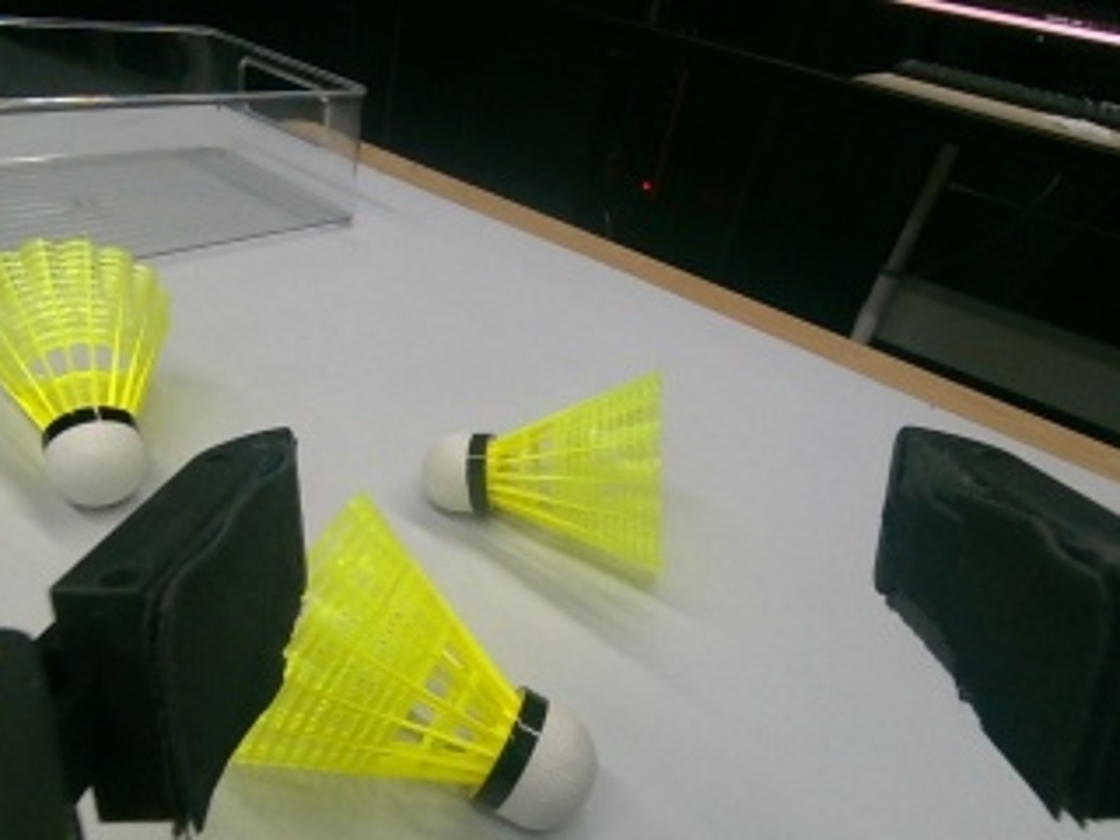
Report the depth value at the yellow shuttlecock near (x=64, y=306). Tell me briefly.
About 23.9 cm from the camera.
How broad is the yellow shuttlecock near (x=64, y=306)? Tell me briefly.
Somewhere near 5.6 cm.
